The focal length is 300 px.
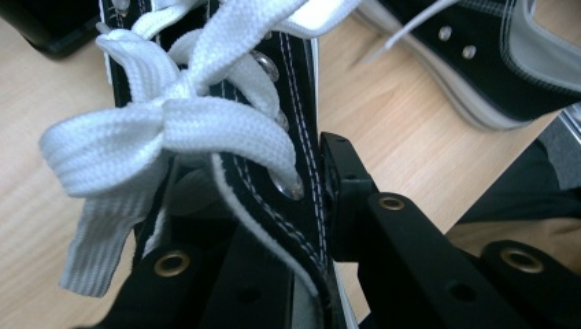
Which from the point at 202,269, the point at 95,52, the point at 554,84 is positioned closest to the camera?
the point at 202,269

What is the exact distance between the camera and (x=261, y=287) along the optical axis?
2.14 inches

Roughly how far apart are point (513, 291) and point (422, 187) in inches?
8.37

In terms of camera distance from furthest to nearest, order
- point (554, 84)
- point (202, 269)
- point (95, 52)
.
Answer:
point (95, 52), point (554, 84), point (202, 269)

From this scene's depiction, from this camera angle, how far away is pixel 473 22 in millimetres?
204

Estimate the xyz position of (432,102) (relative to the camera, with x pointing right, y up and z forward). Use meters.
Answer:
(0.125, 0.055, 0.262)

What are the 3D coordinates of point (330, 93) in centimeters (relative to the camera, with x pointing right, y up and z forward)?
(3.3, 5.9, 24.8)

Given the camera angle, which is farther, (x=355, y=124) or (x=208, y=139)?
(x=355, y=124)

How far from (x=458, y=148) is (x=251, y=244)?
252mm

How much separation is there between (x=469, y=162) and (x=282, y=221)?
9.84 inches

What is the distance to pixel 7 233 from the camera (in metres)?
0.20

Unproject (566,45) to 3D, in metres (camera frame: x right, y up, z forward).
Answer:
(0.195, 0.084, 0.210)

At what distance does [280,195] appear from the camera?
74 mm

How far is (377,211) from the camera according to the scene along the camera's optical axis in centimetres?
7.4

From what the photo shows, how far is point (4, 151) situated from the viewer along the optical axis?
20.7 centimetres

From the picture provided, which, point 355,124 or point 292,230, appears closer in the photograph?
point 292,230

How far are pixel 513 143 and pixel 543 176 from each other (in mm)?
99

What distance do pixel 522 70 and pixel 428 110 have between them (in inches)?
2.78

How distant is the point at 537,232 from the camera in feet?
0.91

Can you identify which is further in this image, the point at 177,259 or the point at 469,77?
the point at 469,77

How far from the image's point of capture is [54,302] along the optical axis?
20.3 cm

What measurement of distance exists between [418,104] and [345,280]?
16.1 cm

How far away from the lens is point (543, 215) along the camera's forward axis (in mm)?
315
